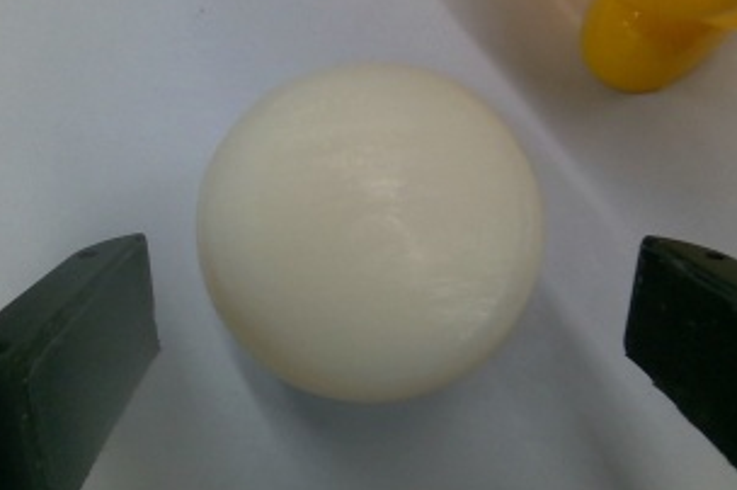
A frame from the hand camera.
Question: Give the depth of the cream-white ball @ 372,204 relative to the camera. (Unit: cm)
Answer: 9 centimeters.

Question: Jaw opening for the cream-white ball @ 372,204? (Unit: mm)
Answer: 62 millimeters.

